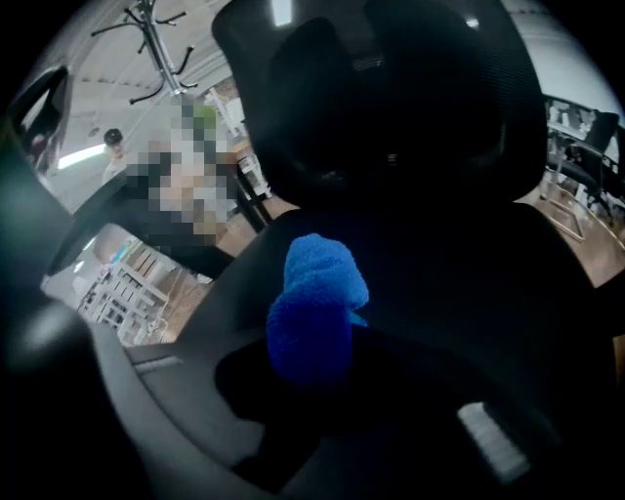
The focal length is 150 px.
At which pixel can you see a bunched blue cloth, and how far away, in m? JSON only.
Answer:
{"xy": [311, 315], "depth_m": 0.066}

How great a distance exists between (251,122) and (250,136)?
0.023 meters

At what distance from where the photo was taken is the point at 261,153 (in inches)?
8.90

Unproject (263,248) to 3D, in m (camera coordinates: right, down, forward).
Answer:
(-0.082, 0.000, 0.233)

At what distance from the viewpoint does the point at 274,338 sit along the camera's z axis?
2.61 inches

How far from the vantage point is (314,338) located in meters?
0.064

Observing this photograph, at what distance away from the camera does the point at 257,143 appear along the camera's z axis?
0.210 meters

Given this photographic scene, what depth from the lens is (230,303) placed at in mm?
163

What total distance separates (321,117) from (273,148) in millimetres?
94

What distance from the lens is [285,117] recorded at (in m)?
0.169

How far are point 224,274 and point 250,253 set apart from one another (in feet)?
0.176

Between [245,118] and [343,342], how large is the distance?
316mm

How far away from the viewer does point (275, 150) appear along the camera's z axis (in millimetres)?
217

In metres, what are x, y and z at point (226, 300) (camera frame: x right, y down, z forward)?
(-0.112, 0.066, 0.167)

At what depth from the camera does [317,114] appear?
16.0cm
